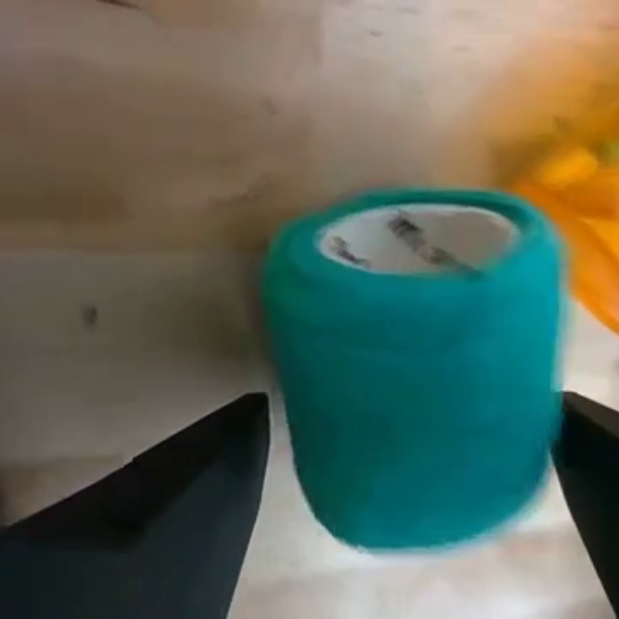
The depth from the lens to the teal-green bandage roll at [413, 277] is 3 in.
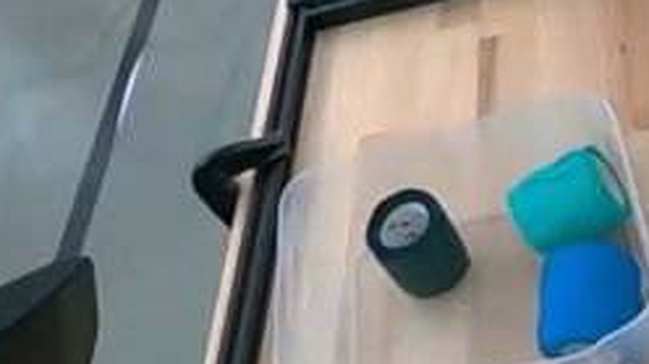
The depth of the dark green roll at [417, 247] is 19 in.
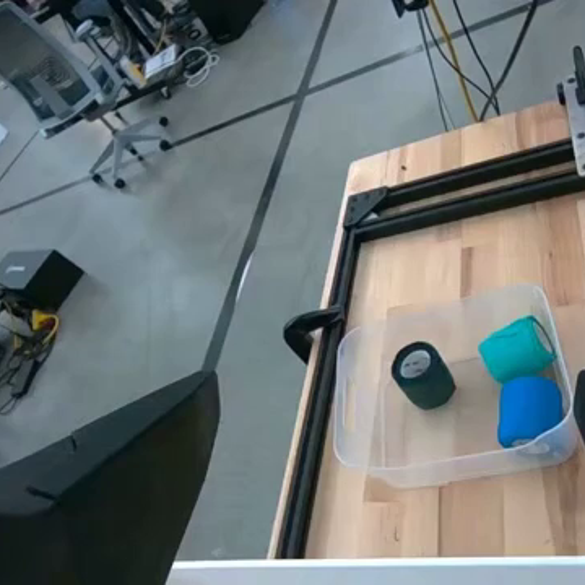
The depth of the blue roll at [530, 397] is 17 in.
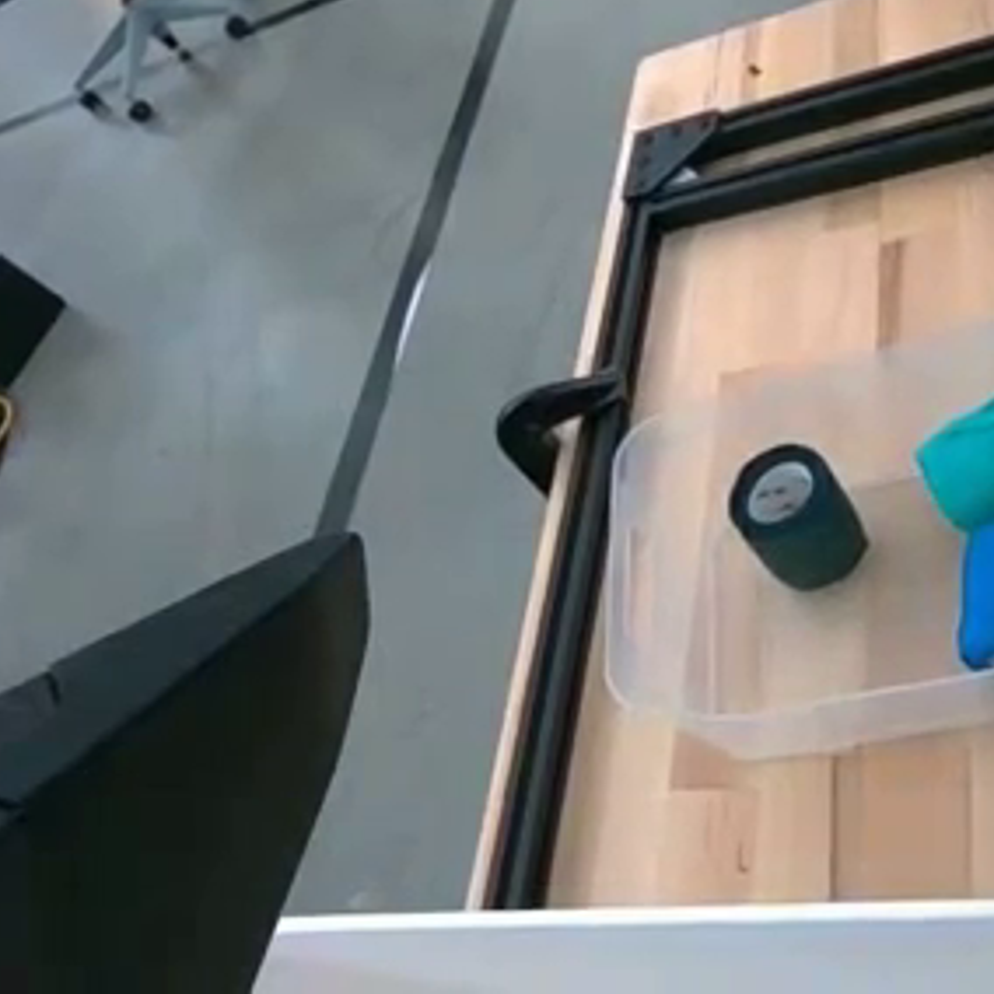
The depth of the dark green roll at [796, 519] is 19 in.
